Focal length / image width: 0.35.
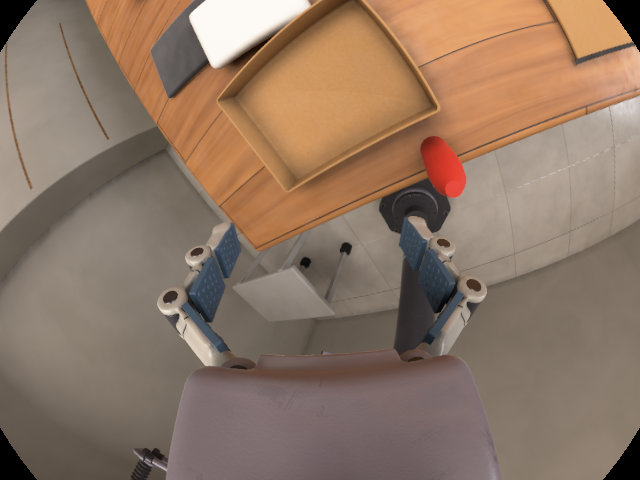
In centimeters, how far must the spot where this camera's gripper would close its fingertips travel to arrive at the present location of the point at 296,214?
30.7

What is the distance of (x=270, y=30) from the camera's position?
0.21 m

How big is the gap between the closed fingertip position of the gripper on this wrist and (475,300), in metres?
0.10

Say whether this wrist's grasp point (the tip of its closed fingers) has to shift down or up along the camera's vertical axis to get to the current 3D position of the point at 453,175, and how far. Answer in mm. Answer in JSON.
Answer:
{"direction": "up", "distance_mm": 56}

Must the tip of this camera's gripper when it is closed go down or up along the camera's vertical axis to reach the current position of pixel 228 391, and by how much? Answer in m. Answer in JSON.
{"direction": "down", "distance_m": 0.039}

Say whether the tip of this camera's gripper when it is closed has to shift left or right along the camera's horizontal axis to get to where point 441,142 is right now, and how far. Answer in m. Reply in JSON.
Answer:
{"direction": "right", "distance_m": 0.155}

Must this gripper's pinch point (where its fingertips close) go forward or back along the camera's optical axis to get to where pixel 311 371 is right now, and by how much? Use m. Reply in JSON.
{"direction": "back", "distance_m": 0.092}

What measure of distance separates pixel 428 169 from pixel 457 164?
3.7cm

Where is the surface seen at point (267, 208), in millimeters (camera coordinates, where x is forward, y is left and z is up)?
(454, 109, 66)

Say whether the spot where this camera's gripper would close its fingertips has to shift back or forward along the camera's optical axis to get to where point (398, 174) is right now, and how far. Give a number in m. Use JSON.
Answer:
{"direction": "forward", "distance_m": 0.185}

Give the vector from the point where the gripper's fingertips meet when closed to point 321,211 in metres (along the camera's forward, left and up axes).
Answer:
(0.277, -0.003, 0.049)

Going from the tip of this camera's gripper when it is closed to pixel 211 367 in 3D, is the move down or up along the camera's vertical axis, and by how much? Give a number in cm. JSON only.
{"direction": "down", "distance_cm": 3.7}

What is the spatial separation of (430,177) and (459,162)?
0.04 meters

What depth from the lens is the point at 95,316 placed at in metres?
0.73

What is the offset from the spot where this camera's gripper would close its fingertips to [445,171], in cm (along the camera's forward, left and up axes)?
(4.4, -12.0, 6.1)

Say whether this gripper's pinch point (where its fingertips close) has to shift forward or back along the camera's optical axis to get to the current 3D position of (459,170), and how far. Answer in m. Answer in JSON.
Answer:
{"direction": "forward", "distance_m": 0.039}

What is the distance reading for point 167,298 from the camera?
0.08m

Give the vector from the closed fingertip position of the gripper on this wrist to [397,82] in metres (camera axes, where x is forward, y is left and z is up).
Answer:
(0.097, -0.105, 0.208)

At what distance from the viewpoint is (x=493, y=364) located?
826 millimetres

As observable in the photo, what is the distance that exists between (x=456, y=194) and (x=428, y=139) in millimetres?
129
